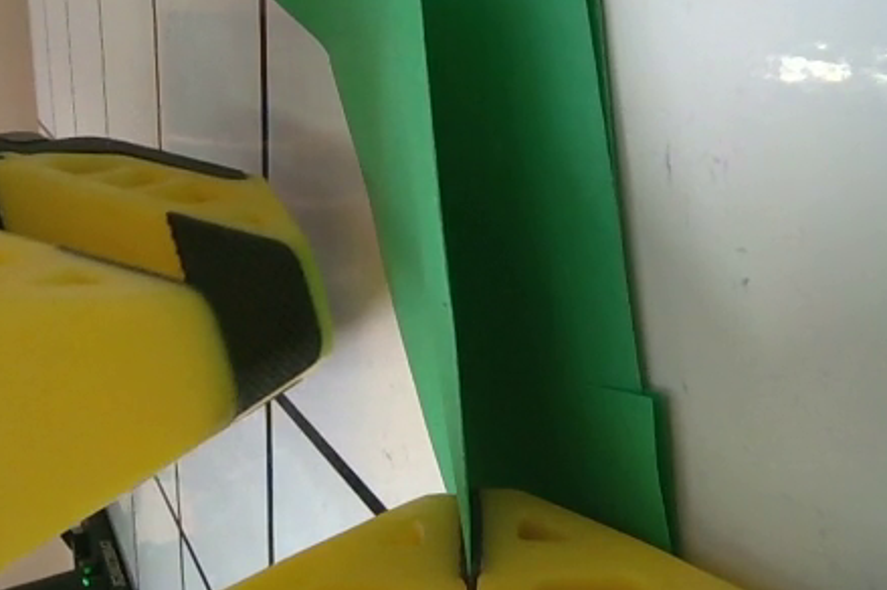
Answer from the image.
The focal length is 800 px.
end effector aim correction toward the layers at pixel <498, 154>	0.003 m to the right, 0.040 m up
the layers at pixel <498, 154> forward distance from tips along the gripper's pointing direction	0.021 m
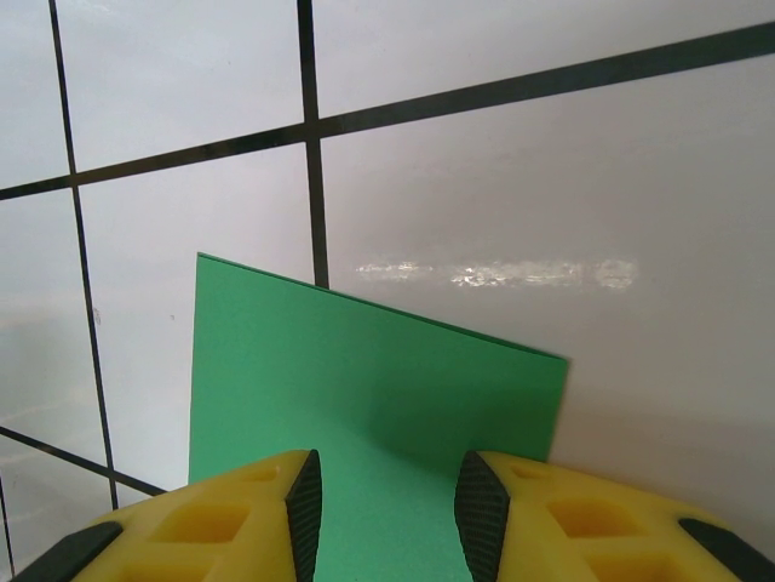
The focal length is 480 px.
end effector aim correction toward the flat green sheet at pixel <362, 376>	0.007 m to the left, 0.011 m up
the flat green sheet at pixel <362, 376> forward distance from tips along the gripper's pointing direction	0.016 m
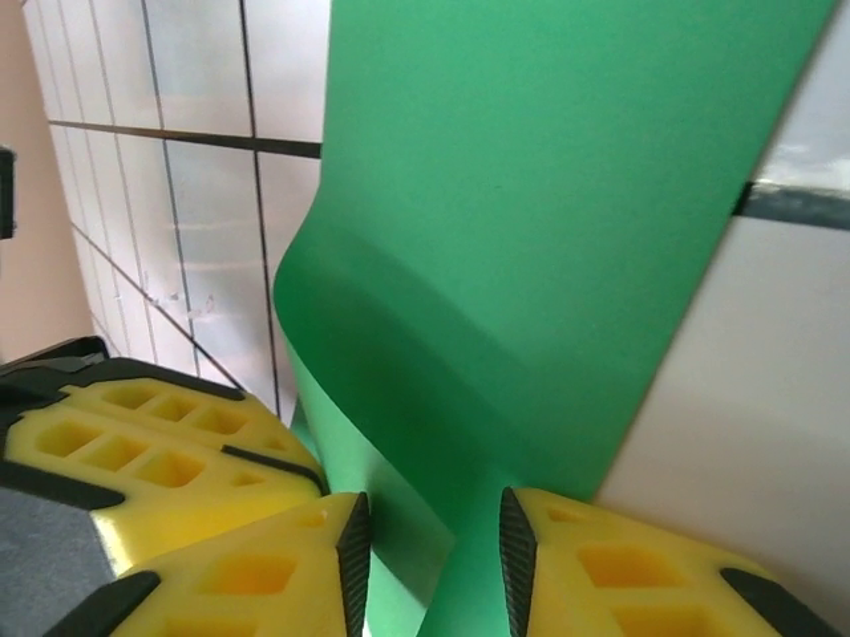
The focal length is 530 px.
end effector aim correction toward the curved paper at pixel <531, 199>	0.015 m to the right, 0.053 m up
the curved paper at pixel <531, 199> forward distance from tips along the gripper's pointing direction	0.016 m
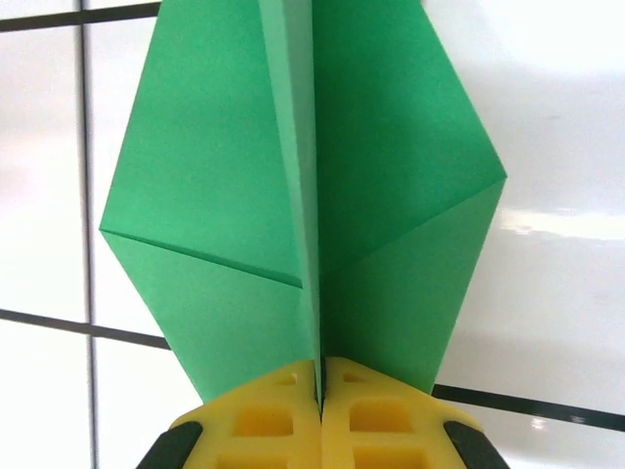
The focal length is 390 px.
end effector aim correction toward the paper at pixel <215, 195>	0.026 m to the left, 0.039 m up
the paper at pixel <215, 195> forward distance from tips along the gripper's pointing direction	0.022 m
